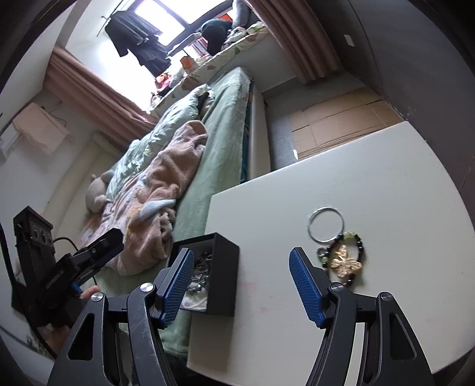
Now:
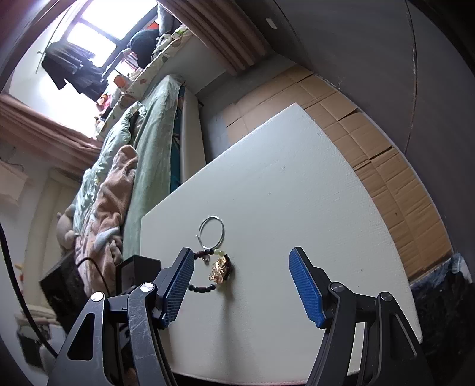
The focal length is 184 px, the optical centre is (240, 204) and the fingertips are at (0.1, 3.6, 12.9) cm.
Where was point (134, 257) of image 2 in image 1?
[215, 235]
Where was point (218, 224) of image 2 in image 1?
[336, 217]
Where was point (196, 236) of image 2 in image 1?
[306, 225]
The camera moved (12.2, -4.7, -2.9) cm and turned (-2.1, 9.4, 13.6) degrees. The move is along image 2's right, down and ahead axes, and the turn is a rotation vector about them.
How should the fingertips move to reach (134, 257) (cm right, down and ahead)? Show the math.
In image 1: (215, 235)
Lens distortion: too large to triangulate
Depth ≈ 27.3 cm
Right of the camera ≈ -18.7 cm
Down from the camera ≈ 9.4 cm
From the fingertips = (right, down, depth) − fingertips = (-18.7, 9.4, 27.3) − (0.1, 3.6, 12.9) = (-18.8, 5.8, 14.4) cm
Between the fingers? no
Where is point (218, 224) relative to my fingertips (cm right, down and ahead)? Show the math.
In image 1: (336, 217)
Lens distortion: too large to triangulate
Depth ≈ 26.8 cm
Right of the camera = (x − centre x) × depth / focal length = (218 − 240) × 26.8 / 184 = -3.2 cm
Down from the camera = (y − centre y) × depth / focal length = (224 − 204) × 26.8 / 184 = 2.9 cm
From the fingertips = (right, down, depth) − fingertips = (-3.2, 2.9, 26.8) − (0.1, 3.6, 12.9) = (-3.3, -0.7, 13.9) cm
Between the fingers? no
